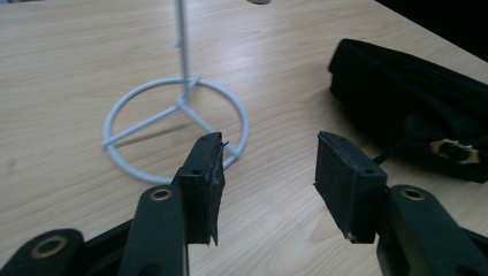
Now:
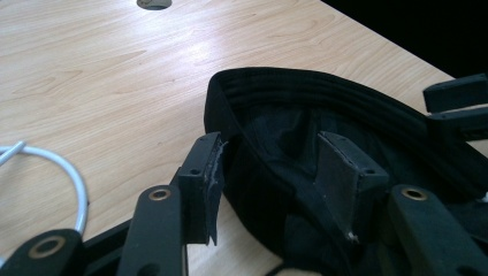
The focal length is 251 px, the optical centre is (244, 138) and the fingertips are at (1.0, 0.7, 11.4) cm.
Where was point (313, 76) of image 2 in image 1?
[398, 56]
